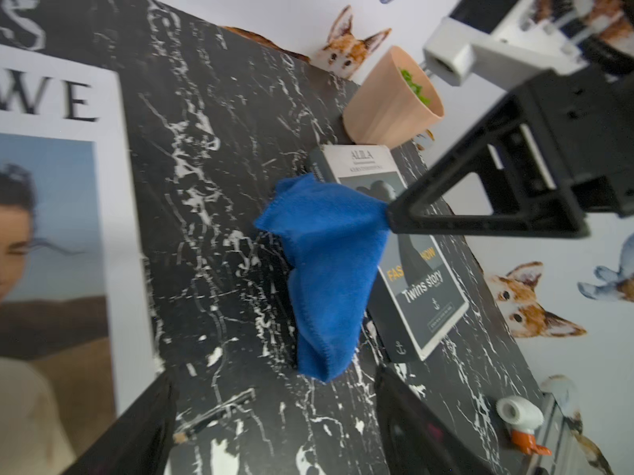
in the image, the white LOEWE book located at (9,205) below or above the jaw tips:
Above.
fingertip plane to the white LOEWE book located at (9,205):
10.0 centimetres.
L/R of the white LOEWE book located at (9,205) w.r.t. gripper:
Left.
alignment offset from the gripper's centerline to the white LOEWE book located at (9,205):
Left: 17.7 centimetres, then up: 2.4 centimetres.
